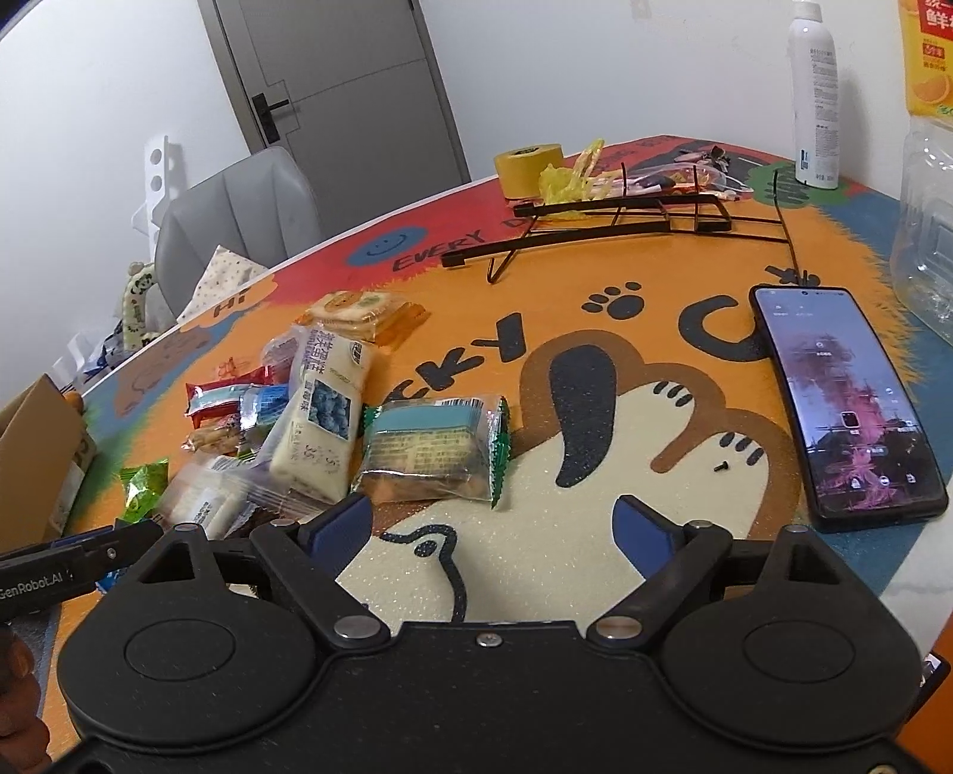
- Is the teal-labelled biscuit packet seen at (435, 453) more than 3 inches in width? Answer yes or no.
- No
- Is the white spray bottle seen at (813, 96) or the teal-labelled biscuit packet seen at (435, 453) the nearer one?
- The teal-labelled biscuit packet
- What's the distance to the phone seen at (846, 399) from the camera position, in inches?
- 6.2 inches
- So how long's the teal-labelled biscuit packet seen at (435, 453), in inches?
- 2.7 inches
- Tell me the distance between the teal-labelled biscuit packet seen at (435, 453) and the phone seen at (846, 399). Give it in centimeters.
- 19.3 centimeters
